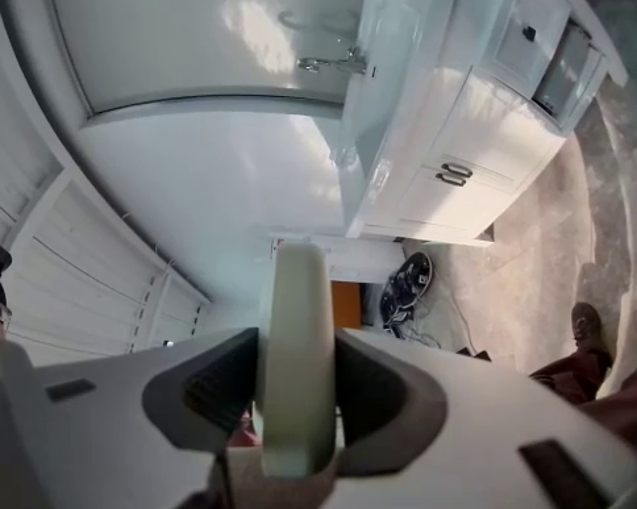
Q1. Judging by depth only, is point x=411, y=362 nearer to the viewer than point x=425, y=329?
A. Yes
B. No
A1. A.

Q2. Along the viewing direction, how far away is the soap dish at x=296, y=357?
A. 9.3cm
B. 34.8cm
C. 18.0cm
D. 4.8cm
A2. A.

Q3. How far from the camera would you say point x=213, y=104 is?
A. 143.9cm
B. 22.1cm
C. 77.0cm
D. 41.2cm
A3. C.

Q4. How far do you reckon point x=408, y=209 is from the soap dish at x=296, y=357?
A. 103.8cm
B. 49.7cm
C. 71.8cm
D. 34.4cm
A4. C.

